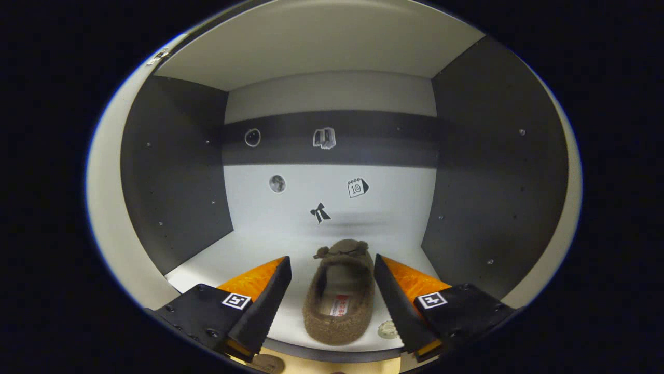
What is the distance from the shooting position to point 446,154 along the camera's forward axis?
244 millimetres

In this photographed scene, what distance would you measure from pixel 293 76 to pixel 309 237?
43.3 centimetres

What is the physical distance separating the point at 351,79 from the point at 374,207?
317 mm

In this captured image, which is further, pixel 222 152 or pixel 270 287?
pixel 222 152

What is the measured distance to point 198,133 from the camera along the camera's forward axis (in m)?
0.253

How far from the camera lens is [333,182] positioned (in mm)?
337

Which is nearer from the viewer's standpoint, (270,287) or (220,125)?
(270,287)

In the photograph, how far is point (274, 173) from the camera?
347mm

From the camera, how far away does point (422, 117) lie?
0.904ft

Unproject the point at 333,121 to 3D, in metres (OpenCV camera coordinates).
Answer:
(0.000, -0.156, 0.305)

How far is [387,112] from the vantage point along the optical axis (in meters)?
0.286

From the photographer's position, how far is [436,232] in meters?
0.280

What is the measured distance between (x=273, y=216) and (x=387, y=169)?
285 millimetres

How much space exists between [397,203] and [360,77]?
0.319m

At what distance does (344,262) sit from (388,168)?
0.722 feet

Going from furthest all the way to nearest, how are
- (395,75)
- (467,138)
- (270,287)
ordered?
(395,75) > (467,138) > (270,287)

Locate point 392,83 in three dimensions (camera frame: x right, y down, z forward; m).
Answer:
(0.125, -0.256, 0.264)

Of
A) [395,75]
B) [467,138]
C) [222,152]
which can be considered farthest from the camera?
[222,152]

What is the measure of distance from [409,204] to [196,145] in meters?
0.489

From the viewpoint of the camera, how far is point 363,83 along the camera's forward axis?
0.274 meters

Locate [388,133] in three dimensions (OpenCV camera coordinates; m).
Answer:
(0.110, -0.130, 0.297)

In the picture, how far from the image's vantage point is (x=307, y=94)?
0.966 ft
